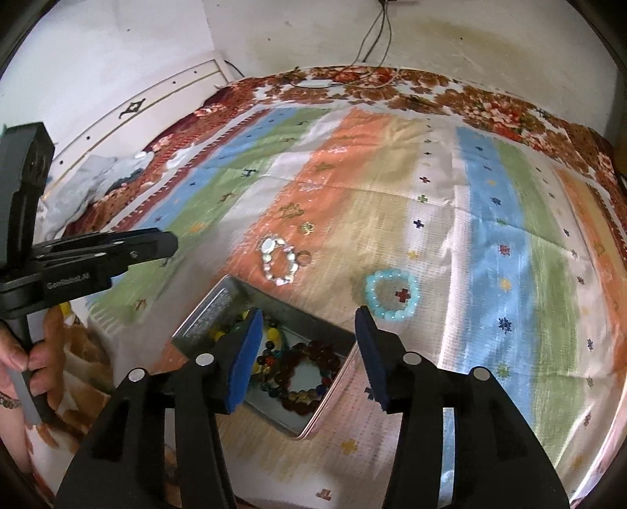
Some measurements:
### Which is nearer in depth, the surface at (502, 300) or the surface at (192, 235)?
the surface at (502, 300)

### So how much further back is the surface at (392, 227) than the surface at (209, 392), then?
262 mm

### Is the surface at (286, 453) nearer to the camera than the surface at (262, 161), or the other way round?
the surface at (286, 453)

### What's the distance to the surface at (202, 394) from the camera position?
57 mm

